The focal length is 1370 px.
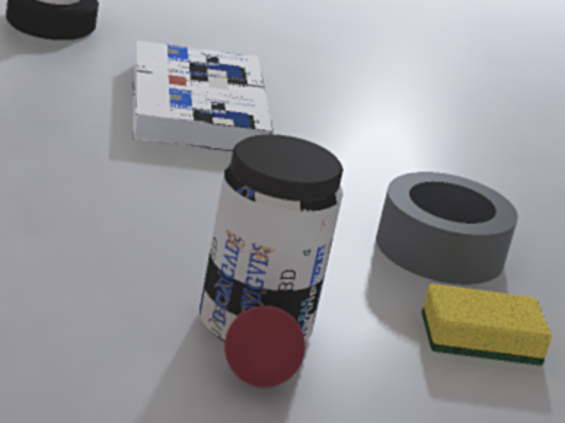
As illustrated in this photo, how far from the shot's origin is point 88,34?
4.898 feet

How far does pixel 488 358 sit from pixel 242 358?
8.60 inches

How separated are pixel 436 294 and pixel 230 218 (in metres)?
0.20

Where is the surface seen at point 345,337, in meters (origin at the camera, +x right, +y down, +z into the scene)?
(0.048, 0.096, 1.041)

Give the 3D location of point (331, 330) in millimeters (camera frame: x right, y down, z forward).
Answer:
(37, 91, 1047)

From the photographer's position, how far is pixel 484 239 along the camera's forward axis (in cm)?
113.2

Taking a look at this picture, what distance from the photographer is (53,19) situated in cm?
145.8

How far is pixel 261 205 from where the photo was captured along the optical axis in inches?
37.09

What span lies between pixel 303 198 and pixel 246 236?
49 millimetres

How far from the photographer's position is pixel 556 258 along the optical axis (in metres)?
1.23

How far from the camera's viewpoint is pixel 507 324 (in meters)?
1.05

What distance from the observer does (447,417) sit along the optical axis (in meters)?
0.97

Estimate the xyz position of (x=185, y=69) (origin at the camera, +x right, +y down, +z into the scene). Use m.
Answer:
(-0.099, -0.146, 1.393)

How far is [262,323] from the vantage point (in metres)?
0.94

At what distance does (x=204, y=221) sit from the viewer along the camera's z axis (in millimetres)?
1166
